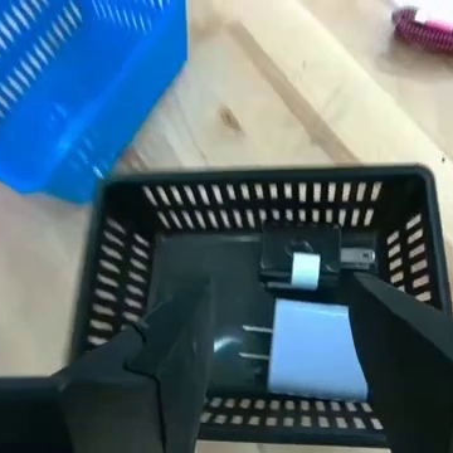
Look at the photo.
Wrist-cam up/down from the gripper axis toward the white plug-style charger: Down
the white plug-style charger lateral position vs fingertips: 1.5 centimeters to the right
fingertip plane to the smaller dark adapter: 7.8 centimeters
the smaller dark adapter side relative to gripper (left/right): Right
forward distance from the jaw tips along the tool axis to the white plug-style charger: 5.6 centimeters
